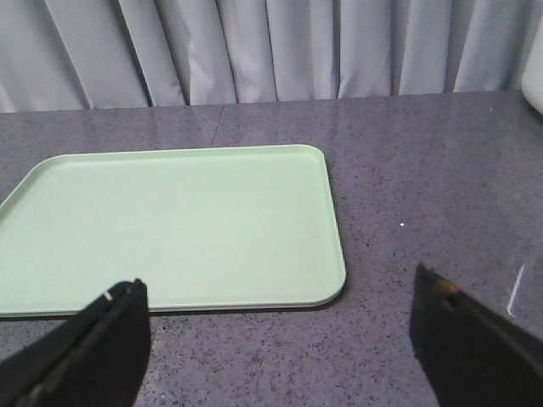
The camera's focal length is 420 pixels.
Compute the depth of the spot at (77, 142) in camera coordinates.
around 63.0 cm

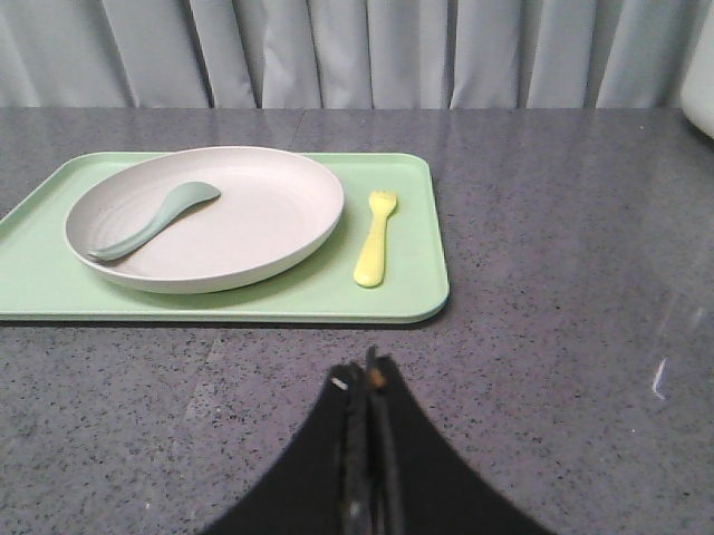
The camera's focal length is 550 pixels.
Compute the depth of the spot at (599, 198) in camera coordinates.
around 51.9 cm

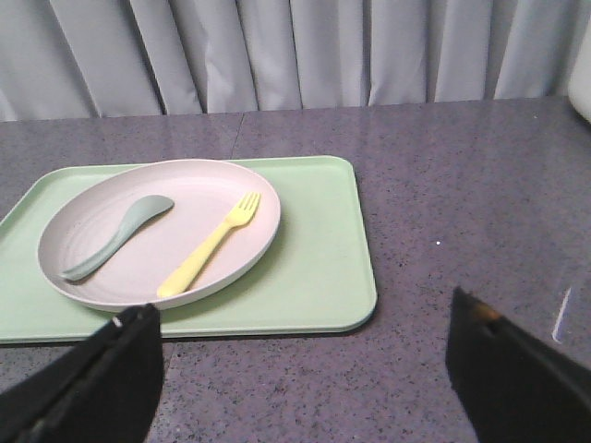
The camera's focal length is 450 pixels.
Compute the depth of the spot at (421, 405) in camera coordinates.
around 30.1 cm

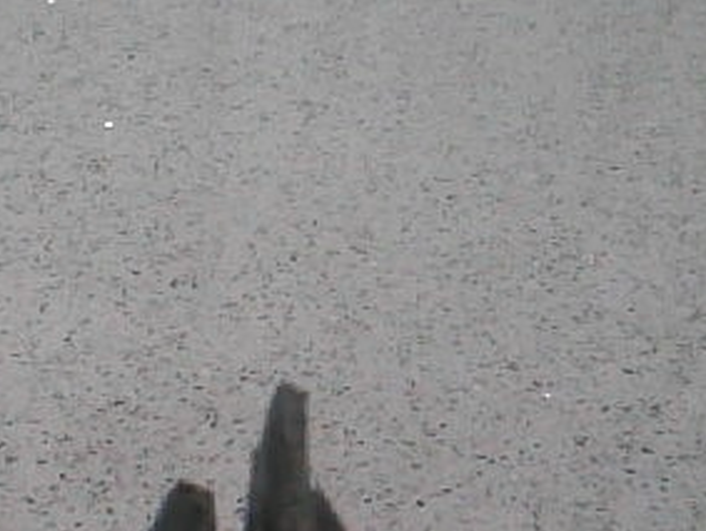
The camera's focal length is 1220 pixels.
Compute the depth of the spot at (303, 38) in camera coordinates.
around 54.4 cm

